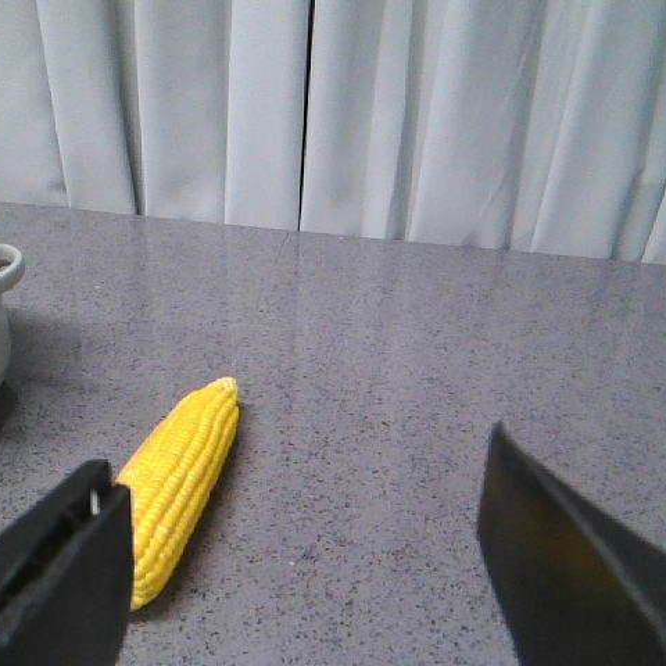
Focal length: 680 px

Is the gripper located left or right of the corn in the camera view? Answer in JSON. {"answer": "right"}
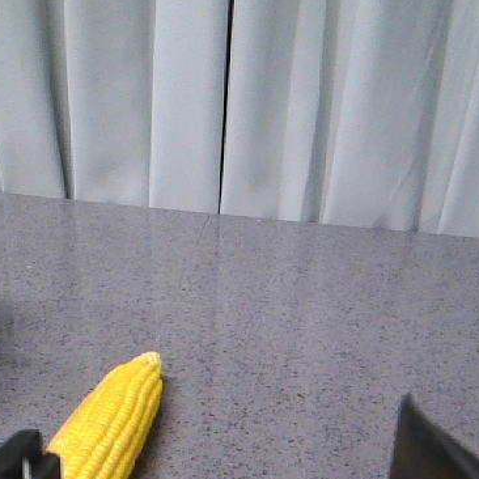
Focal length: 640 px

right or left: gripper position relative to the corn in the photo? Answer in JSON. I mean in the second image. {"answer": "right"}
